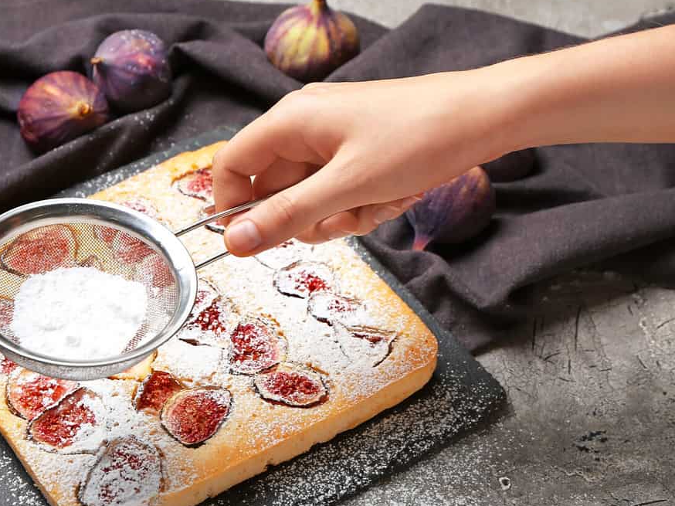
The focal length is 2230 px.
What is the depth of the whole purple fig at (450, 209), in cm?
127.9
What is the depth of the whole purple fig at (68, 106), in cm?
133.1
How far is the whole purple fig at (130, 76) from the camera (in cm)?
134.9
